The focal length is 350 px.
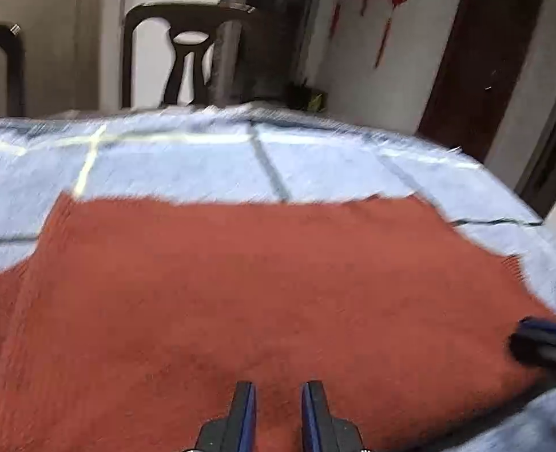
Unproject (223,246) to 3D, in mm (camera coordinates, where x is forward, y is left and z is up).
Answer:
(208, 32, -12)

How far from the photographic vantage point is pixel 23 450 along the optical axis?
8.1cm

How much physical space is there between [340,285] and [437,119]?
2.520 meters

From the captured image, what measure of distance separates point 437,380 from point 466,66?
269.9cm

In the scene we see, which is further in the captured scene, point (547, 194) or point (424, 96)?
point (424, 96)

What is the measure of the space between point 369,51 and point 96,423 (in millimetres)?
2947

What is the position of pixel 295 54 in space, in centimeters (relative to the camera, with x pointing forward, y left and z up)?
(332.5, -17.5, 178.0)

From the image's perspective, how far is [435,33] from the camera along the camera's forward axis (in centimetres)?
196.9

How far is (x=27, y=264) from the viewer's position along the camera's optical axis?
6.19 inches

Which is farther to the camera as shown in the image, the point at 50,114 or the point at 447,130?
the point at 447,130

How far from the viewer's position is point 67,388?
0.359 feet

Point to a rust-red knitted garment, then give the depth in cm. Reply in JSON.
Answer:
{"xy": [224, 306], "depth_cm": 16.3}

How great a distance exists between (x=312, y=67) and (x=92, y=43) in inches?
112.46

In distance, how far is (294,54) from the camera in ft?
10.947

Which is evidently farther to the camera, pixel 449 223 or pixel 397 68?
pixel 397 68

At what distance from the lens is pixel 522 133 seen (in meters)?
2.317

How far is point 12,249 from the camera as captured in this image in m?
0.186

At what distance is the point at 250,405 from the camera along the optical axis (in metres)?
0.099
